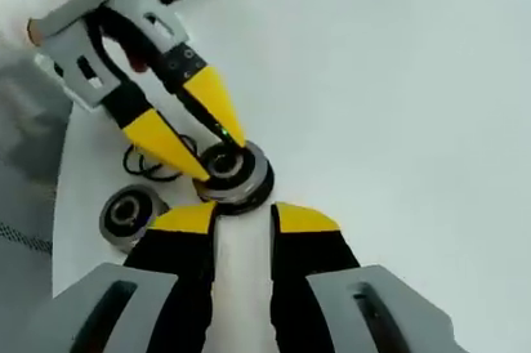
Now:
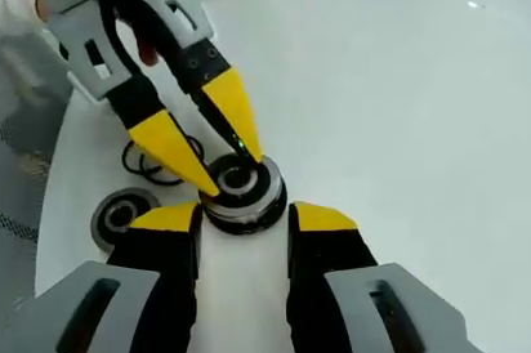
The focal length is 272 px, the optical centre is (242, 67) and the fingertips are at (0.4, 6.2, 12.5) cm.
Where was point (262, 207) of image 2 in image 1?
[249, 187]
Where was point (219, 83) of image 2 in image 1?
[199, 79]
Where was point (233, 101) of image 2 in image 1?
[213, 94]
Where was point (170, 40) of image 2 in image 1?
[151, 48]
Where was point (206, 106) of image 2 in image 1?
[189, 101]
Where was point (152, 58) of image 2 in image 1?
[142, 67]
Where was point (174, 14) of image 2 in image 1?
[153, 25]
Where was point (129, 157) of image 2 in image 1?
[129, 161]
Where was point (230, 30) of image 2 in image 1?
[213, 35]
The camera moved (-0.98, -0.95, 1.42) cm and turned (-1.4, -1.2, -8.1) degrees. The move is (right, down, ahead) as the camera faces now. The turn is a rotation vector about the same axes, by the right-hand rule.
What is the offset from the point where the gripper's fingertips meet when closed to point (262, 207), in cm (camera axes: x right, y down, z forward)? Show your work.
In image 1: (249, 187)
Lens distortion: too large to triangulate
Depth by eye ≈ 11.3 cm
Right of the camera ≈ 0.9 cm
Down from the camera ≈ 6.4 cm
Offset = (right, down, depth) - fingertips = (0.9, 6.4, 11.3) - (0.4, 6.2, 12.5) = (0.5, 0.2, -1.2) cm
Is that point where the fingertips would close? yes
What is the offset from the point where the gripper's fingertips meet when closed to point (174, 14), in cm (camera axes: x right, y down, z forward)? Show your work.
In image 1: (153, 25)
Lens distortion: too large to triangulate
Depth by eye ≈ 14.2 cm
Right of the camera = (x - centre x) * depth / focal length = (174 - 242) * 14.2 / 272 = -3.5 cm
Down from the camera = (y - centre y) * depth / focal length = (14 - 67) * 14.2 / 272 = -2.8 cm
Offset = (right, down, depth) - fingertips = (-3.5, -2.8, 14.2) - (0.4, 6.2, 12.5) = (-3.9, -9.0, 1.7) cm
Is that point where the fingertips would close? no
